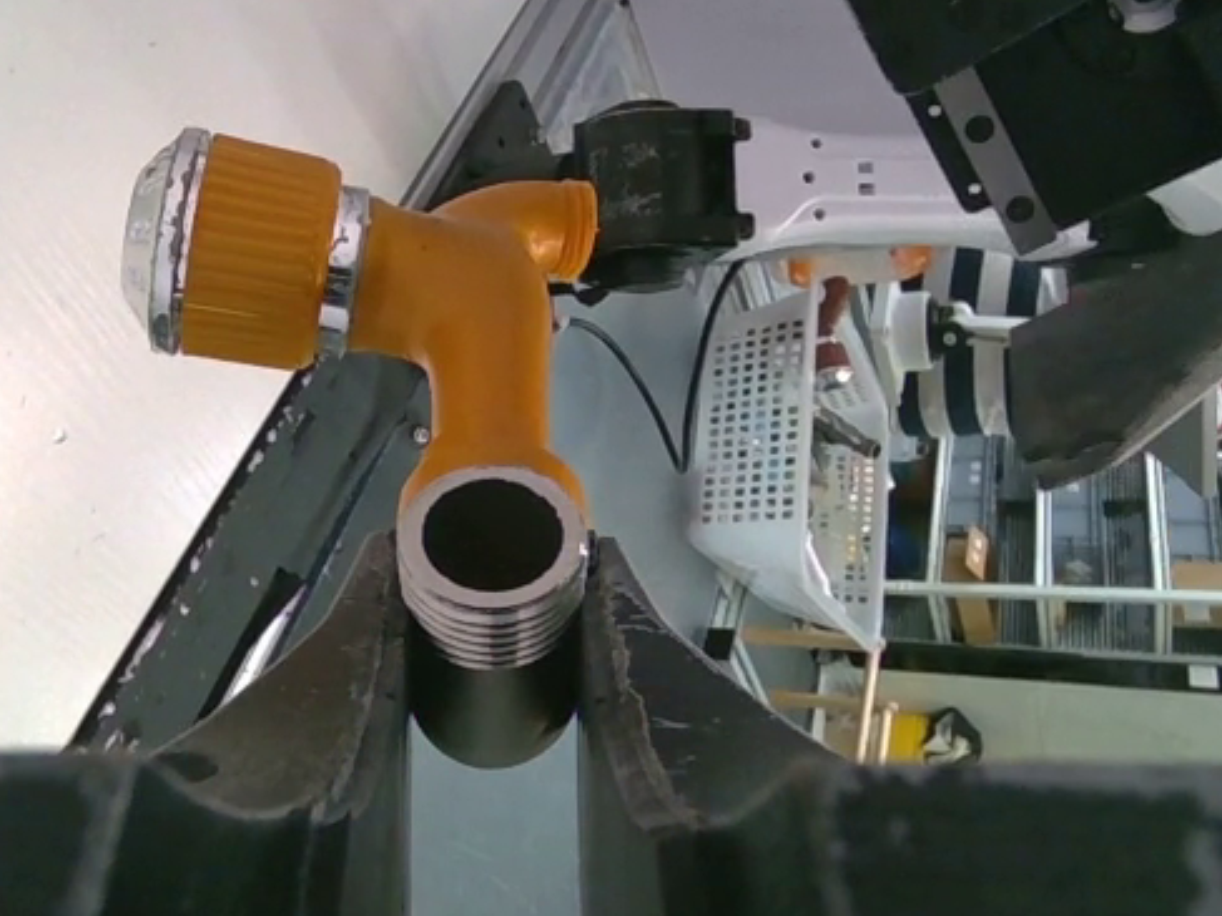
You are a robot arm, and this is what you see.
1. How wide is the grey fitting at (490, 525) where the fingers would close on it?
2 centimetres.
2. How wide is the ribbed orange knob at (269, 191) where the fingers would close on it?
2 centimetres.
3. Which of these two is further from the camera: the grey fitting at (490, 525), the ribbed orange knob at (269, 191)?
The ribbed orange knob.
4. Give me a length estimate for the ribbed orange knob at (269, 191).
4 centimetres.
